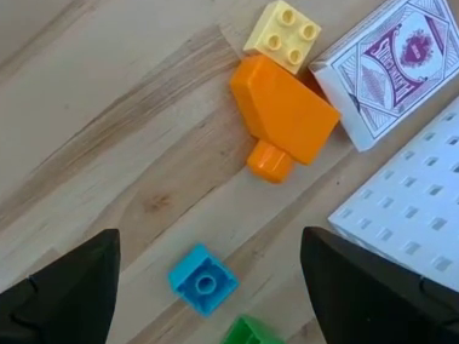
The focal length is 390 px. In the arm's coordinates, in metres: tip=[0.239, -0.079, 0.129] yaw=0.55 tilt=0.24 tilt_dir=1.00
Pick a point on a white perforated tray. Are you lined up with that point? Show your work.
White perforated tray: at (457, 211)
Where the gripper would land: (146, 150)
Gap right in the image ≈ 0.159 m
Gap up in the image ≈ -0.025 m
Image right, in the arm's axes = (cos(yaw), sin(yaw)) = (cos(0.55), sin(0.55)) = (0.853, 0.523)
Image up, in the arm's axes = (-sin(yaw), cos(yaw)) = (-0.523, 0.853)
Move = gap right × image right + gap up × image up = 0.159 × (0.853, 0.523) + (-0.025) × (-0.523, 0.853) = (0.149, 0.062) m
Goal = tip + move = (0.239, -0.079) + (0.149, 0.062) = (0.388, -0.017) m
Distance to move = √(0.149² + 0.062²) = 0.161 m
Lined up (within 0.02 m)? 0.161 ≥ 0.02, so no
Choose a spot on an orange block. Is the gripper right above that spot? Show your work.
Orange block: at (290, 118)
Where the gripper would land: (146, 150)
Gap right in the image ≈ 0.080 m
Gap up in the image ≈ 0.022 m
Image right, in the arm's axes = (cos(yaw), sin(yaw)) = (cos(0.55), sin(0.55)) = (0.853, 0.523)
Image up, in the arm's axes = (-sin(yaw), cos(yaw)) = (-0.523, 0.853)
Move = gap right × image right + gap up × image up = 0.080 × (0.853, 0.523) + 0.022 × (-0.523, 0.853) = (0.057, 0.061) m
Goal = tip + move = (0.239, -0.079) + (0.057, 0.061) = (0.296, -0.018) m
Distance to move = √(0.057² + 0.061²) = 0.083 m
Lined up (within 0.02 m)? 0.083 ≥ 0.02, so no
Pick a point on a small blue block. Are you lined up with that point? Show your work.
Small blue block: at (204, 281)
Where the gripper would land: (146, 150)
Gap right in the image ≈ 0.033 m
Gap up in the image ≈ -0.084 m
Image right, in the arm's axes = (cos(yaw), sin(yaw)) = (cos(0.55), sin(0.55)) = (0.853, 0.523)
Image up, in the arm's axes = (-sin(yaw), cos(yaw)) = (-0.523, 0.853)
Move = gap right × image right + gap up × image up = 0.033 × (0.853, 0.523) + (-0.084) × (-0.523, 0.853) = (0.072, -0.054) m
Goal = tip + move = (0.239, -0.079) + (0.072, -0.054) = (0.311, -0.133) m
Distance to move = √(0.072² + (-0.054)²) = 0.090 m
Lined up (within 0.02 m)? 0.090 ≥ 0.02, so no
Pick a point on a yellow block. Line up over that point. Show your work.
Yellow block: at (285, 33)
Where the gripper would land: (146, 150)
Gap right in the image ≈ 0.081 m
Gap up in the image ≈ 0.070 m
Image right, in the arm's axes = (cos(yaw), sin(yaw)) = (cos(0.55), sin(0.55)) = (0.853, 0.523)
Image up, in the arm's axes = (-sin(yaw), cos(yaw)) = (-0.523, 0.853)
Move = gap right × image right + gap up × image up = 0.081 × (0.853, 0.523) + 0.070 × (-0.523, 0.853) = (0.032, 0.102) m
Goal = tip + move = (0.239, -0.079) + (0.032, 0.102) = (0.271, 0.023) m
Distance to move = √(0.032² + 0.102²) = 0.107 m
Lined up before moving (within 0.02 m)? 0.107 ≥ 0.02, so no
